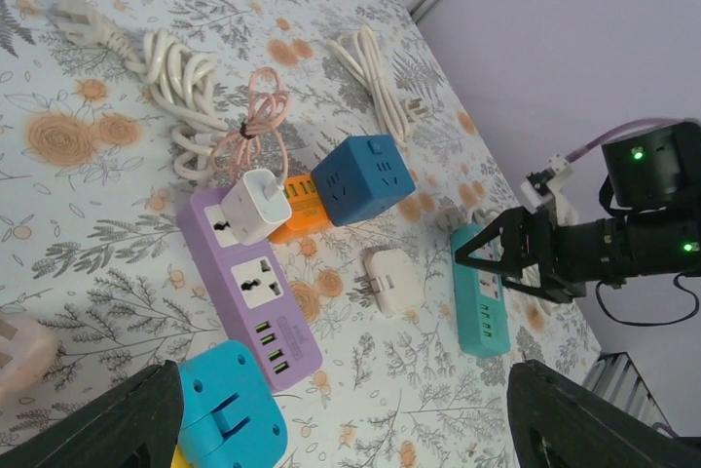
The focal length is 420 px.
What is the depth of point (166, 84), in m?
0.35
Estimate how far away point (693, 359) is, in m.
0.65
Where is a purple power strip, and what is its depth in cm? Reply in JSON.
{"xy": [266, 326], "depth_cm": 30.7}
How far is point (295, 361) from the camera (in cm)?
30.6
